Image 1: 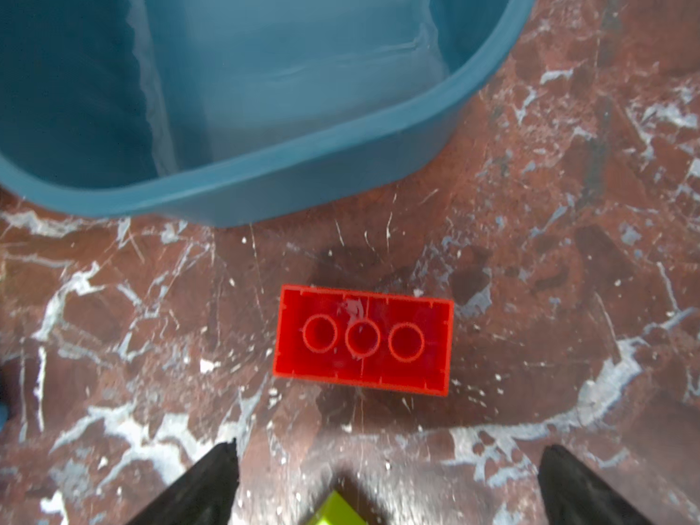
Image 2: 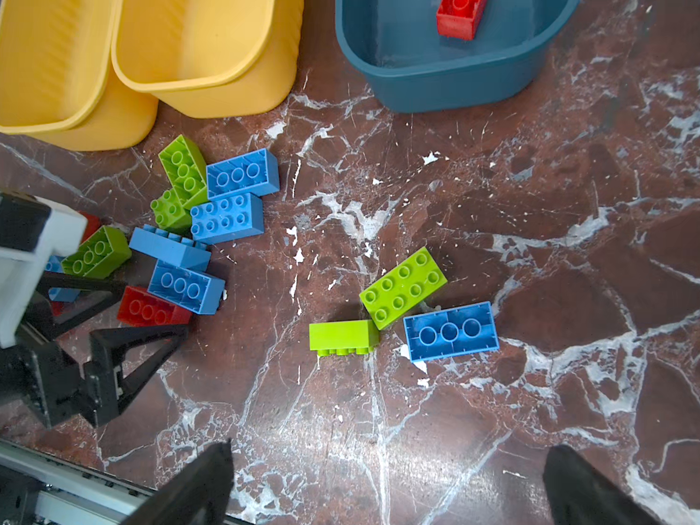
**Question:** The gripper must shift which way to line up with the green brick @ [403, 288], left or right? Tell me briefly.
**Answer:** From what I can see, right.

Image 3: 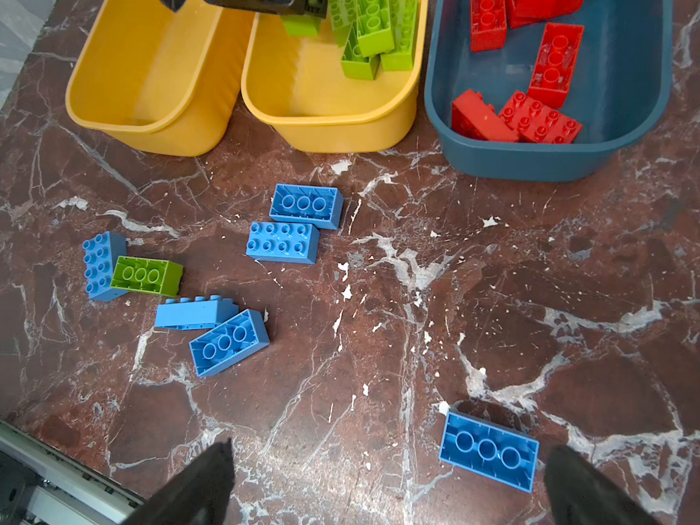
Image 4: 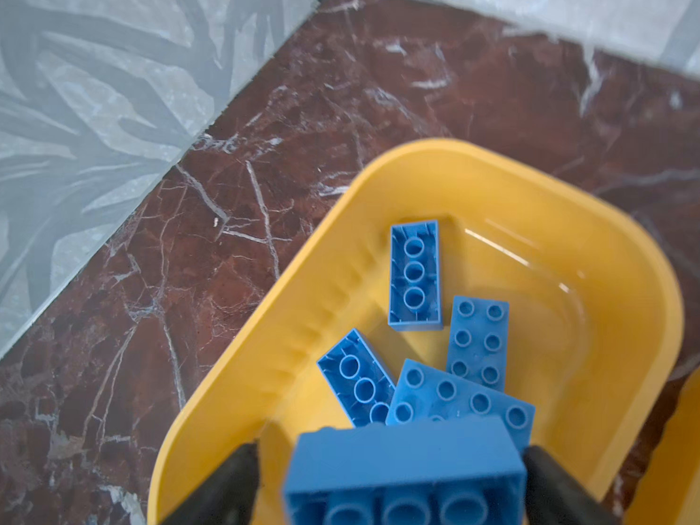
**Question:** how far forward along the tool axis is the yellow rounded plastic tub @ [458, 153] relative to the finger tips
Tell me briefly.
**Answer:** About 120 millimeters, forward only.

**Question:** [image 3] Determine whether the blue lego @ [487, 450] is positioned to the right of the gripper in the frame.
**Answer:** Yes

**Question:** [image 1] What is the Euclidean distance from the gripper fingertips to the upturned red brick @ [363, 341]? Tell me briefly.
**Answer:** The fingertips are 39 millimeters from the upturned red brick @ [363, 341].

